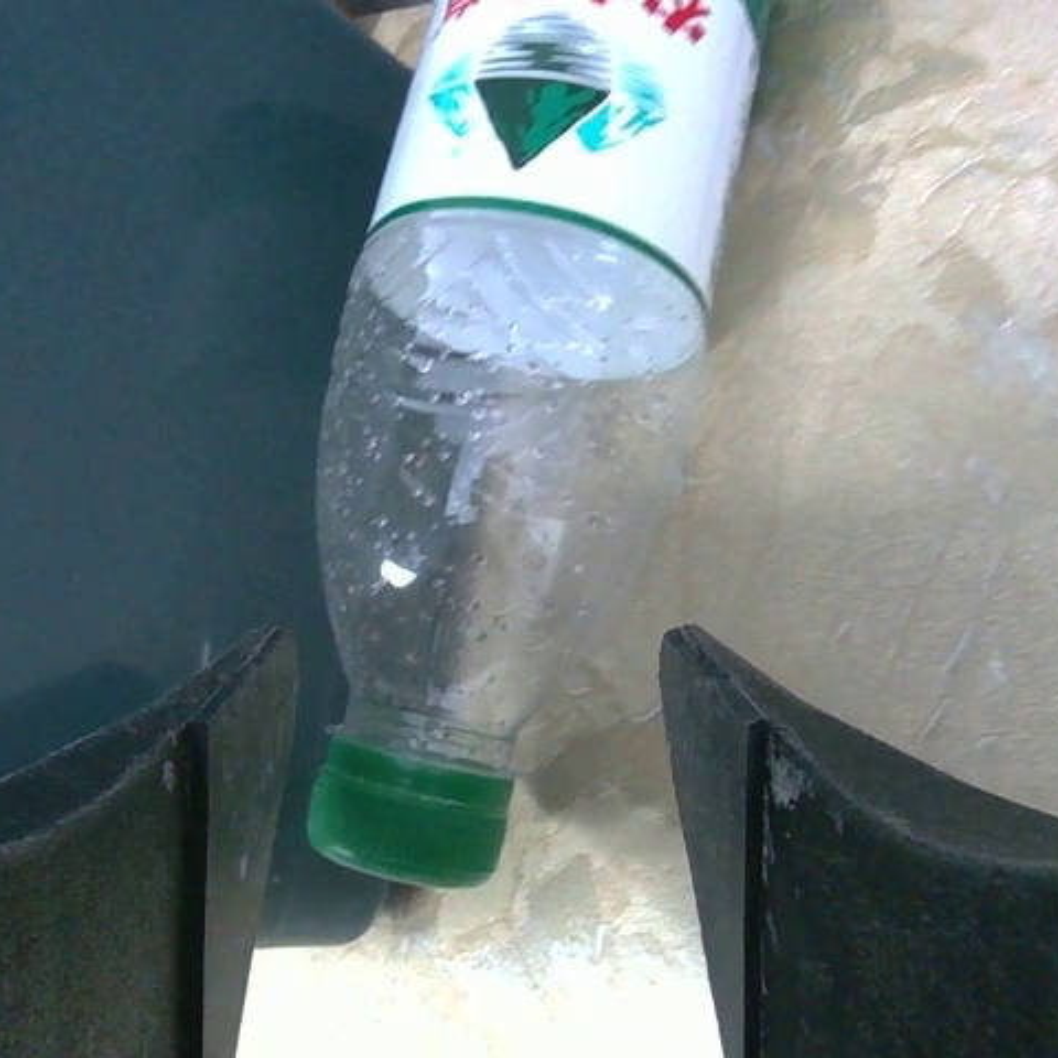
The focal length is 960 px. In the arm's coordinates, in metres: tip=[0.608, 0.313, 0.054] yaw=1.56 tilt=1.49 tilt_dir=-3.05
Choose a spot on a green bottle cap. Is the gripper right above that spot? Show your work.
Green bottle cap: at (408, 814)
Where the gripper would land: (477, 643)
Offset right in the picture ≈ -0.009 m
Offset up in the picture ≈ -0.026 m
Picture right, in the arm's axes = (cos(yaw), sin(yaw)) = (cos(1.56), sin(1.56)) = (0.011, 1.000)
Picture up, in the arm's axes = (-sin(yaw), cos(yaw)) = (-1.000, 0.011)
Move = offset right * picture right + offset up * picture up = -0.009 * (0.011, 1.000) + (-0.026) * (-1.000, 0.011) = (0.026, -0.009) m
Target = tip + move = (0.608, 0.313) + (0.026, -0.009) = (0.634, 0.304) m
Distance to move = sqrt(0.026^2 + (-0.009)^2) = 0.028 m
Lined up (within 0.02 m)? 0.028 >= 0.02, so no
